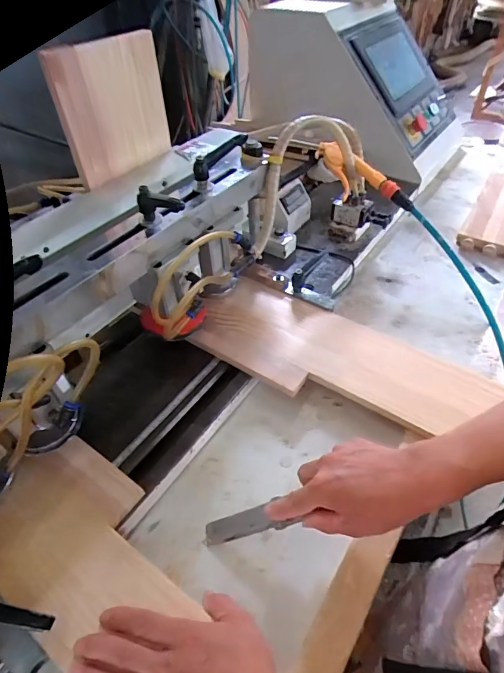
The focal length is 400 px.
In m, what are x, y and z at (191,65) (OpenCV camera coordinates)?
(-0.223, -1.000, 1.473)

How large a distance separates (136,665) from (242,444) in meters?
0.24

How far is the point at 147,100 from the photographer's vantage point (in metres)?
0.54

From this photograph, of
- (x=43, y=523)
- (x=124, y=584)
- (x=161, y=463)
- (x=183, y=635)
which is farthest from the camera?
(x=161, y=463)

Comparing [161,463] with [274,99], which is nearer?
[161,463]

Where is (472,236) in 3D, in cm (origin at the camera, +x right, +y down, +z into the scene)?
(43.3, -19.6, 78.2)

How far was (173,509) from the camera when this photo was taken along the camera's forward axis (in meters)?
0.46

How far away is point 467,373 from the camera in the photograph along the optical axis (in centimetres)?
52.3

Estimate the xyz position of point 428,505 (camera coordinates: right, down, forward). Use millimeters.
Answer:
(141, 136, 321)

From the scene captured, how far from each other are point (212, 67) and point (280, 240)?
1.11m

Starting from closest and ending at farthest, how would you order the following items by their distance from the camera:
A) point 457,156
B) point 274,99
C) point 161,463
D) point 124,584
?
point 124,584
point 161,463
point 274,99
point 457,156

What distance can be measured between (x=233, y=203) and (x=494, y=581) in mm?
512

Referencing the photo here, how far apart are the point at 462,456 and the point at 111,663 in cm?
32.7

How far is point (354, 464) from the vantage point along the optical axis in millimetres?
356

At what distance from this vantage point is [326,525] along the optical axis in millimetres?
369

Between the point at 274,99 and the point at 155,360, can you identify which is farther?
the point at 274,99

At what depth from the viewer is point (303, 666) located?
0.34 metres

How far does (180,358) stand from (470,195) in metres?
0.83

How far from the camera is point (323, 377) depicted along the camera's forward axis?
0.53m

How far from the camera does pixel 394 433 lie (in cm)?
52.1

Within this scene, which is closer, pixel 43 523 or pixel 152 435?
pixel 43 523

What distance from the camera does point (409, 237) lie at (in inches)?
32.37

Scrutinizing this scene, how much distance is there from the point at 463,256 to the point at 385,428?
0.44m
